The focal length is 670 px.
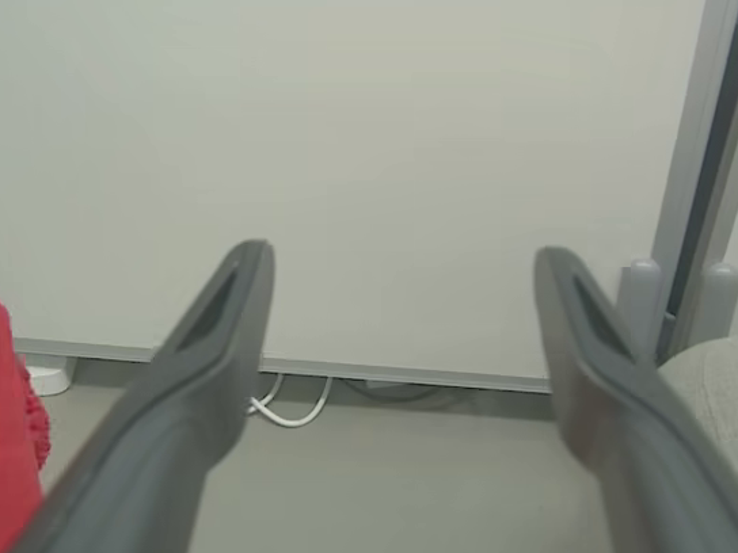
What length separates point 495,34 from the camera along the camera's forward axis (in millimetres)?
575

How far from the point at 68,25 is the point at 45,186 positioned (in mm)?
179

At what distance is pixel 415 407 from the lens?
0.85 m

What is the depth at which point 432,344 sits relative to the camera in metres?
0.76

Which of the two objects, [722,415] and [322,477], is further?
[322,477]

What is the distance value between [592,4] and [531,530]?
517 mm

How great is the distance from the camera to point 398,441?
0.80 m

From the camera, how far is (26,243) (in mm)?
757

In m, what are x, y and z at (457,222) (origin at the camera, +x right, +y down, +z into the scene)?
(0.091, -0.055, 0.676)

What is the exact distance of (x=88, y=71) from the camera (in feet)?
2.11

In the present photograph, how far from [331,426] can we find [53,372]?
0.36 m

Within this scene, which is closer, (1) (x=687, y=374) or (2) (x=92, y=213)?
(1) (x=687, y=374)

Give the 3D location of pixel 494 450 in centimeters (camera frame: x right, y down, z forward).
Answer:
(14.7, 20.4, 78.7)

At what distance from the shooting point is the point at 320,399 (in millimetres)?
859

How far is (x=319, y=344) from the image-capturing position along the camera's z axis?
778mm

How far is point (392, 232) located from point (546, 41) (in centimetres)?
24.2

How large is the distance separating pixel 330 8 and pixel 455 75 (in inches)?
5.01

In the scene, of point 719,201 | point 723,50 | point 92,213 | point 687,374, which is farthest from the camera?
point 92,213

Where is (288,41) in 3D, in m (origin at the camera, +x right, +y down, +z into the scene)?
(-0.075, -0.217, 0.603)

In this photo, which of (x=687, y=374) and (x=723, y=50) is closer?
(x=687, y=374)

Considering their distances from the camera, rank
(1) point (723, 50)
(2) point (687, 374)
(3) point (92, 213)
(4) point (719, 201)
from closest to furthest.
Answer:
(2) point (687, 374) < (1) point (723, 50) < (4) point (719, 201) < (3) point (92, 213)

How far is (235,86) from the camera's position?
63.2 centimetres

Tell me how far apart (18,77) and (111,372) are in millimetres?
406
